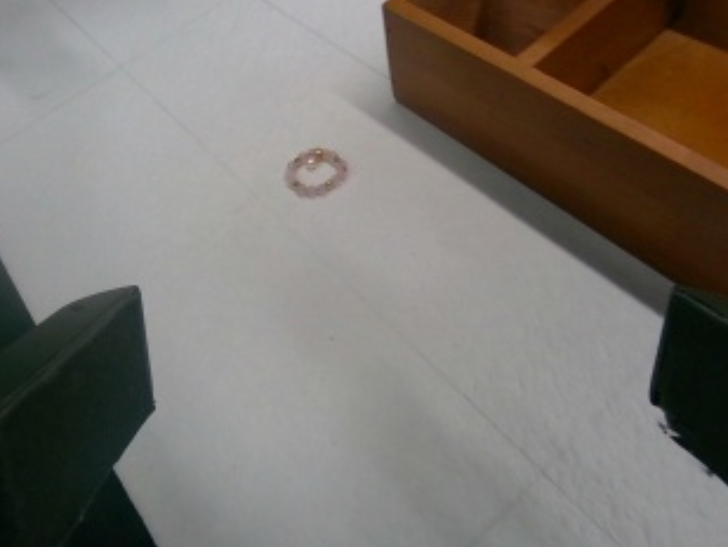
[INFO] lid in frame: 0
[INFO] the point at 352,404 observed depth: 18.2 centimetres
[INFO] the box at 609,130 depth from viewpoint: 16.1 centimetres
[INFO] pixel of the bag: not in this picture
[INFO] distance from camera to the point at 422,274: 20.2 centimetres
